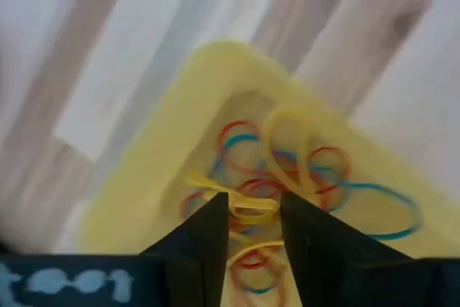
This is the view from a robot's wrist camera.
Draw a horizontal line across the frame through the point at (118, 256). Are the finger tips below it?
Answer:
No.
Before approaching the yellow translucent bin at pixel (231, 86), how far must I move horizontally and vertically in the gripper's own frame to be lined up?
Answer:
It's 1.1 centimeters left and 3.7 centimeters up.
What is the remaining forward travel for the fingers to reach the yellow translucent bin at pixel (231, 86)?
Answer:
I'd say 8.8 centimeters.
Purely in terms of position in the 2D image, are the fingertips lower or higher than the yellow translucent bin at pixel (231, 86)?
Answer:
The fingertips are lower in the 2D image.
